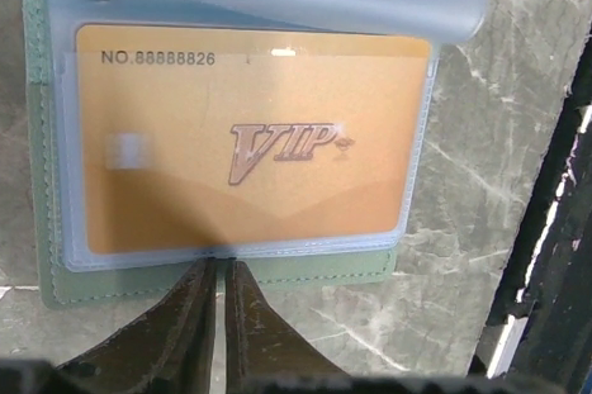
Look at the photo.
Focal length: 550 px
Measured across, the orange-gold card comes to 54 mm.
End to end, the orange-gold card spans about 85 mm.
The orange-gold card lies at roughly 132 mm from the camera.
